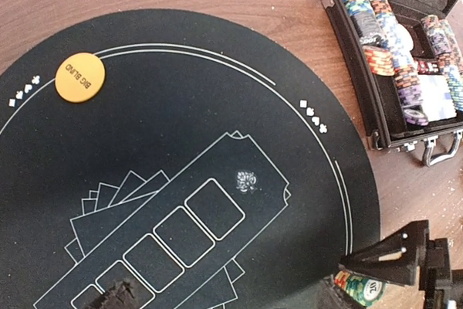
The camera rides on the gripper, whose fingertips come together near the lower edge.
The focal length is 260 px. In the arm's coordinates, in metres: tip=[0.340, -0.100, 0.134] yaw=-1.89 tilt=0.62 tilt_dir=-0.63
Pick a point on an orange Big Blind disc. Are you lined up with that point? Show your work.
Orange Big Blind disc: pixel (79, 76)
Spot straight below the gripper: (197, 245)
Error right in the picture ≈ -0.112 m
Error up in the picture ≈ 0.146 m
Picture right, in the arm's axes = (cos(yaw), sin(yaw)) = (cos(-1.89), sin(-1.89)) = (-0.314, -0.949)
Picture up, in the arm's axes = (-sin(yaw), cos(yaw)) = (0.949, -0.314)
Move = error right × picture right + error up × picture up = -0.112 × (-0.314, -0.949) + 0.146 × (0.949, -0.314) = (0.174, 0.060) m
New position = tip + move = (0.340, -0.100) + (0.174, 0.060) = (0.514, -0.040) m
Length of the move = √(0.174² + 0.060²) = 0.184 m
Lined up (within 0.02 m)? 0.184 ≥ 0.02, so no
